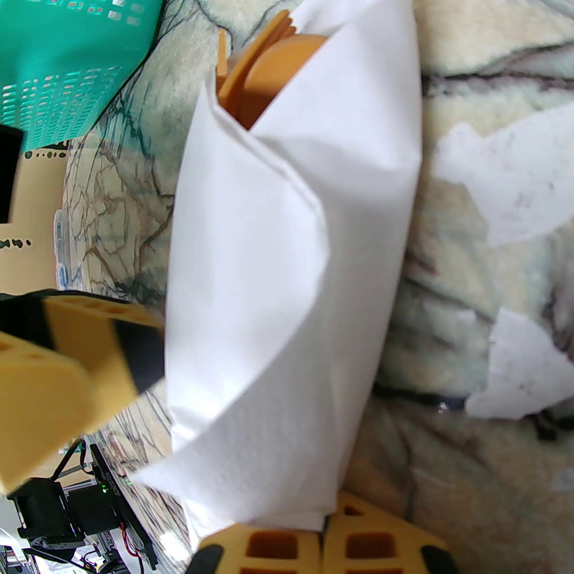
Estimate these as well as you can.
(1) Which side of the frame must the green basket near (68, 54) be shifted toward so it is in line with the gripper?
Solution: right
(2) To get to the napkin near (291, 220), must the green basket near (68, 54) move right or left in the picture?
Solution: right
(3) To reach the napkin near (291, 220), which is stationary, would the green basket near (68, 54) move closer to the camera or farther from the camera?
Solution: closer
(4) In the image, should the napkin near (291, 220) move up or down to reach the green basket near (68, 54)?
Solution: up
